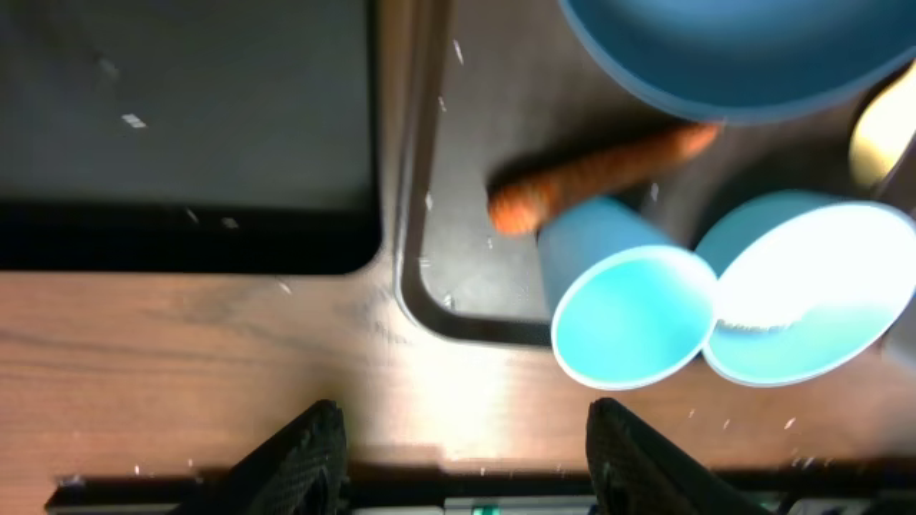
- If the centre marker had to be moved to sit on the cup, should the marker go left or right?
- Right
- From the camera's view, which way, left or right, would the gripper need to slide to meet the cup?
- Right
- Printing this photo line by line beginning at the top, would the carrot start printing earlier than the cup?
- Yes
